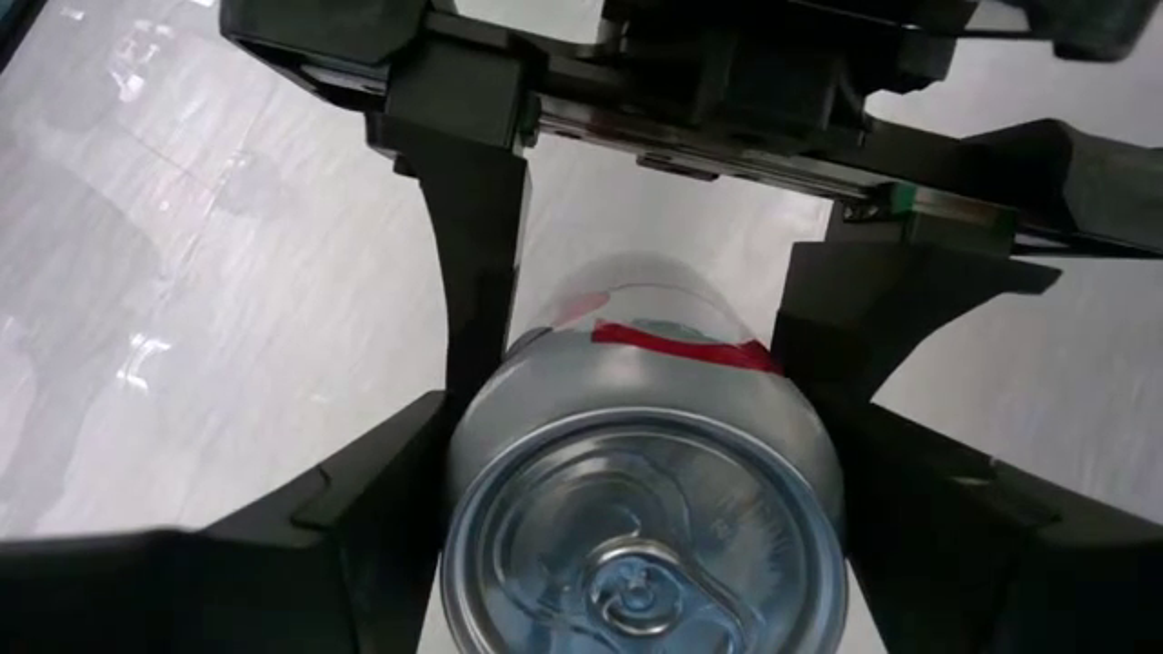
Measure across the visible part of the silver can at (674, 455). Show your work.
Physical span ~ 5.5 cm
Edge pixels: (449, 455), (834, 455)
Span in the image = 834 - 449 = 385 px
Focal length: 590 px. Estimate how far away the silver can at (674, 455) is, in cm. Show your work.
Depth = focal length * physical span / span in the image = 590 * 5.5 / 385 = 8.4 cm
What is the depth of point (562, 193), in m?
0.281
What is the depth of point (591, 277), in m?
0.271
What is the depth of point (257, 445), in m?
0.261
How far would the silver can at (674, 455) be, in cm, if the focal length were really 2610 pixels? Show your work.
Depth = focal length * physical span / span in the image = 2610 * 5.5 / 385 = 37.3 cm
